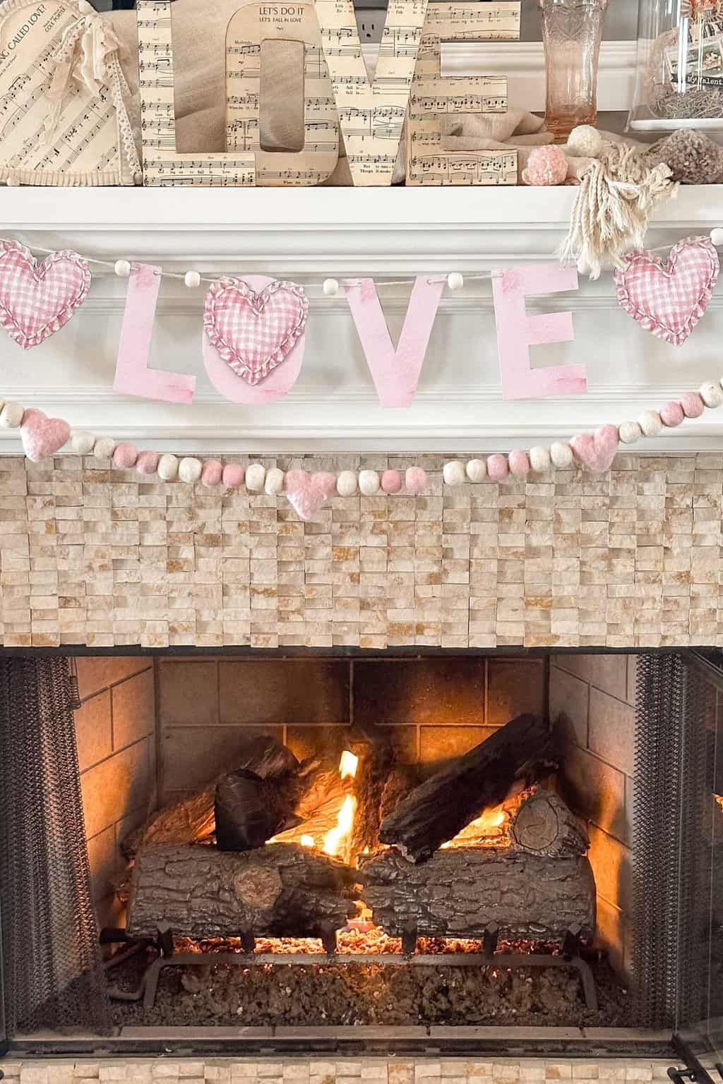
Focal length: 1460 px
Width across the pink gingham heart near (255, 324), please.
a: 0.20 m
b: 0.11 m
=> b
Which thing is bigger actually, the gas log set or the burning log near (238, 891)?
a: the burning log
b: the gas log set
=> b
I want the one farther from the camera, the pink gingham heart near (255, 324) or the burning log near (238, 891).
a: the burning log
b: the pink gingham heart
=> a
